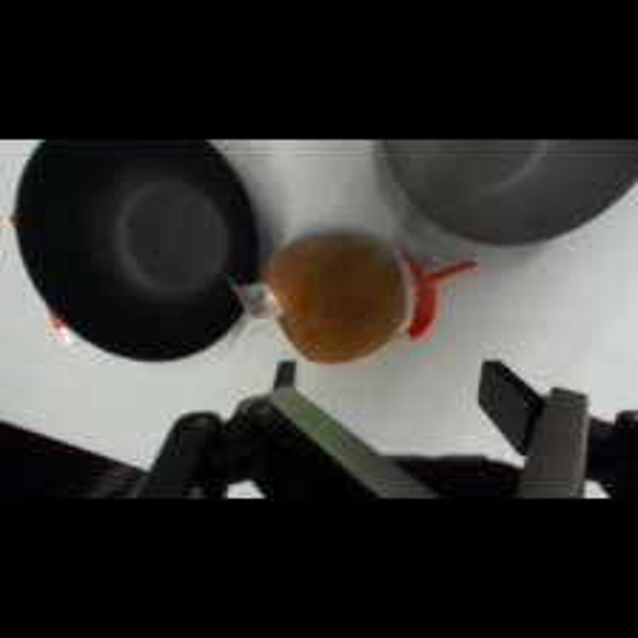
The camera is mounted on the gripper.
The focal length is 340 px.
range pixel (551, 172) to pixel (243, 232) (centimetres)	23.5
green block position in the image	Not in view
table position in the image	(571, 314)
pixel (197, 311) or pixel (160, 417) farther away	pixel (160, 417)
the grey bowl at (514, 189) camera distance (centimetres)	26.2
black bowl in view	Yep
